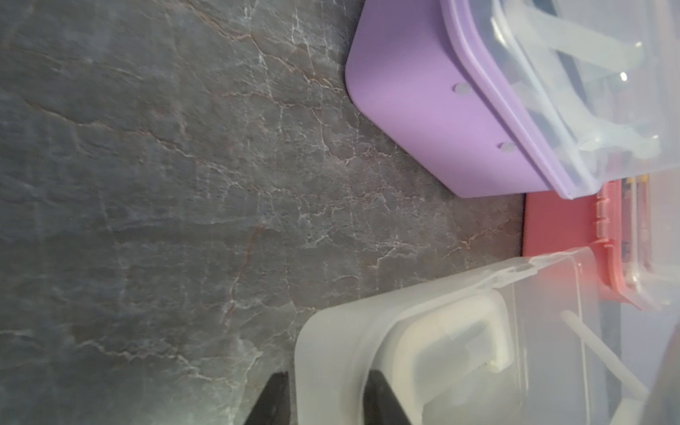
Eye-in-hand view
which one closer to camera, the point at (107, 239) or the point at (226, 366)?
the point at (107, 239)
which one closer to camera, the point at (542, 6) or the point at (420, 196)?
the point at (542, 6)
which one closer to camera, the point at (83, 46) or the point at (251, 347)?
the point at (83, 46)
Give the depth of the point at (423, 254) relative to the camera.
20.2 cm
